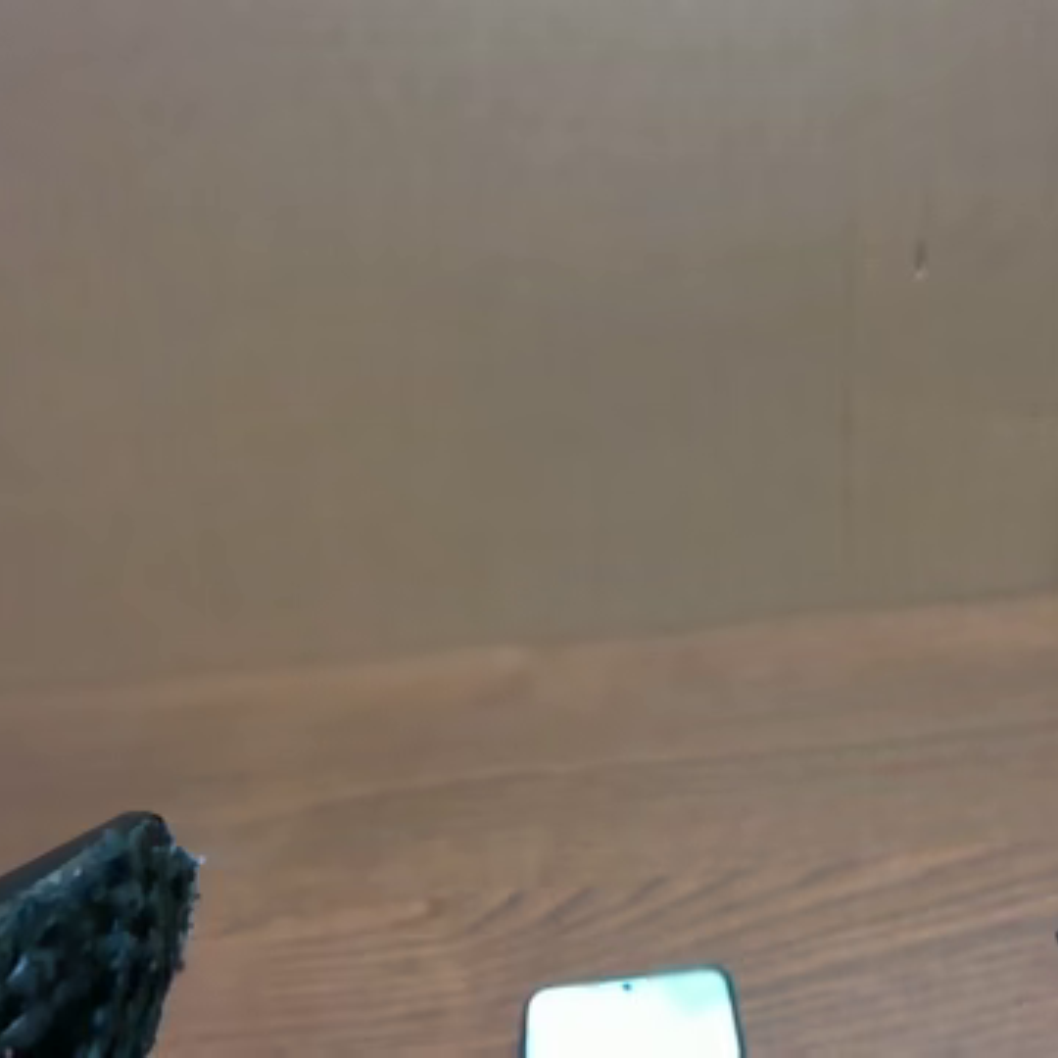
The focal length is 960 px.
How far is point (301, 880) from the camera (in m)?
0.43
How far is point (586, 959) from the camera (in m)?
0.37
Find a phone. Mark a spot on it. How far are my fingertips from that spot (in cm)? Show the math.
Where the fingertips would meet: pixel (640, 868), depth ≈ 9.5 cm
Phone: pixel (662, 1015), depth ≈ 33.4 cm
Forward = object depth - fingertip depth = 33.4 - 9.5 = 23.9 cm
Right of the fingertips ≈ 0.6 cm
Down from the fingertips ≈ 13.7 cm
Total distance = √(forward² + right² + down²) = √(23.9² + 0.6² + 13.7²) = 27.6 cm
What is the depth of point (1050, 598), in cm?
64.4
